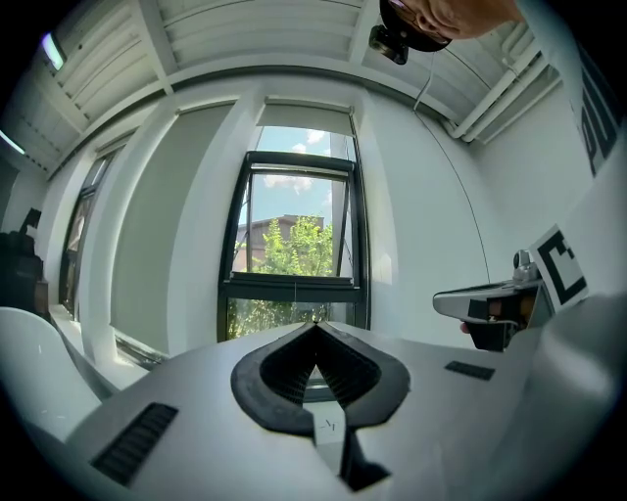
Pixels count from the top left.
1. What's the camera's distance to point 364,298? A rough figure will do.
about 730 millimeters
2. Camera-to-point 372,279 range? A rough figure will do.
about 725 millimeters
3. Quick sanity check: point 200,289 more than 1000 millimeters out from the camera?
no
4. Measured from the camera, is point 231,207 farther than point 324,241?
no
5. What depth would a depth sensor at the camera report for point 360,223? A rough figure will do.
about 833 millimeters
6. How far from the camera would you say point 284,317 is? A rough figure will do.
about 815 millimeters
